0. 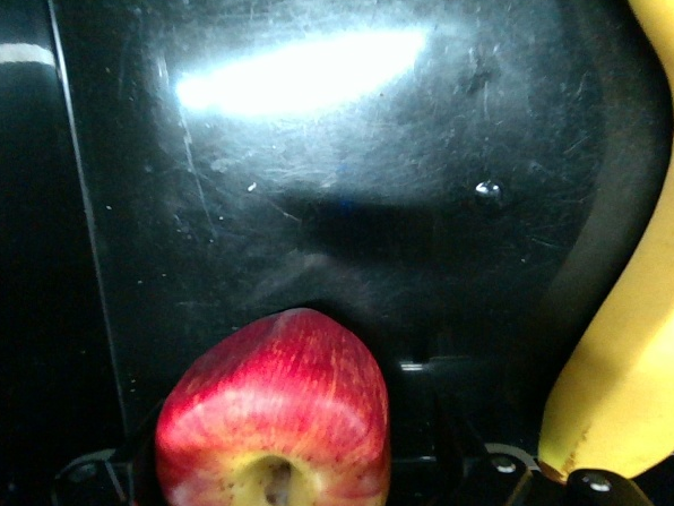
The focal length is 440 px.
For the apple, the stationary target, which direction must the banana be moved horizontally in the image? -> left
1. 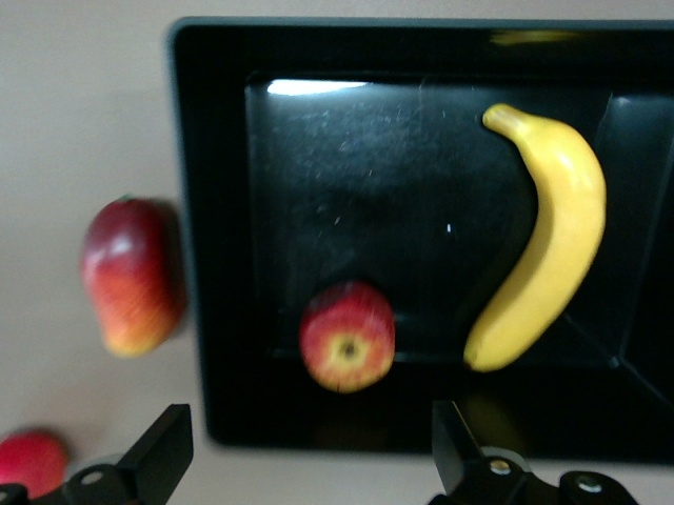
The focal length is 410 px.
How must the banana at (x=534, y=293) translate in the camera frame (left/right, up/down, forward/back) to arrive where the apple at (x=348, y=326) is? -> 12.7 cm left, 2.0 cm down, 1.1 cm back
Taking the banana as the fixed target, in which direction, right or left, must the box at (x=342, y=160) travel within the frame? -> right
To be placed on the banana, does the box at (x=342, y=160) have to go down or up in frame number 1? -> down
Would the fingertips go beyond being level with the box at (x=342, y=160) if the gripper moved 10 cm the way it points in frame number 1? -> nope
